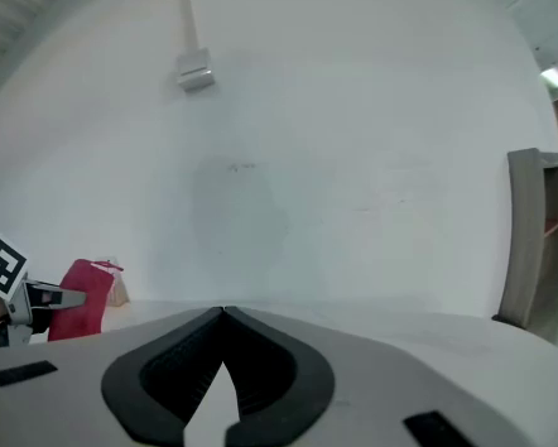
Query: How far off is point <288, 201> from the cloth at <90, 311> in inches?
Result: It's about 17.0 in.
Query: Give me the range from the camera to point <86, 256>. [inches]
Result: 15.6 in.
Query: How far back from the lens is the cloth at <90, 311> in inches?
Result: The cloth at <90, 311> sits about 7.9 in away.
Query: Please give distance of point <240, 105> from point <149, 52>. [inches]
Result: Around 13.2 in, point to point.
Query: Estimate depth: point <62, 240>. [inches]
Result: Point <62, 240> sits about 15.0 in away.
